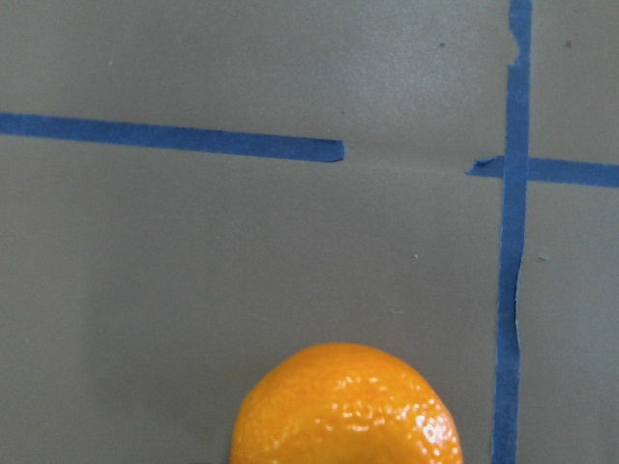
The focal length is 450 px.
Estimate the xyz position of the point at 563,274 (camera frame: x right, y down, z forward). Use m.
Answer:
(0.104, 0.018, 0.183)

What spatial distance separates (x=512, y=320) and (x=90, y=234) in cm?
17.7

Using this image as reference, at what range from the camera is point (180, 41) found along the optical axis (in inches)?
7.71

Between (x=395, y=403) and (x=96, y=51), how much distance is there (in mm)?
187

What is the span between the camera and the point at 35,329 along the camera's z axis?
0.181 meters

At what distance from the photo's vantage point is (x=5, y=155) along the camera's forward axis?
19.0 cm

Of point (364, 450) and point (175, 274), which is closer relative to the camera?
point (364, 450)

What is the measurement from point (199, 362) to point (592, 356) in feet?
0.518

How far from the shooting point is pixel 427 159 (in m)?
0.189

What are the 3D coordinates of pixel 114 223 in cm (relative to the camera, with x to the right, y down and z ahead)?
(-8.2, -0.3, 18.6)

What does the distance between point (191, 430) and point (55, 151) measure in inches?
5.08

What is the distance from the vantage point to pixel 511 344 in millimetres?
180

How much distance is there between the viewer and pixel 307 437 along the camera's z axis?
0.124 meters

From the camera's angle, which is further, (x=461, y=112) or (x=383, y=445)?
(x=461, y=112)

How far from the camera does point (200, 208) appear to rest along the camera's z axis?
187 millimetres

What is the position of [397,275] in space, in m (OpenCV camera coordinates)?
(0.036, 0.019, 0.183)

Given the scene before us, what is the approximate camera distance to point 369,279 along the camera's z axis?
18.3 cm

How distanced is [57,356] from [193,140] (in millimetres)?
104

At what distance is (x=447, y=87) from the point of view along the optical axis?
0.193 meters

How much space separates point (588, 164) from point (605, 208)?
0.020 meters
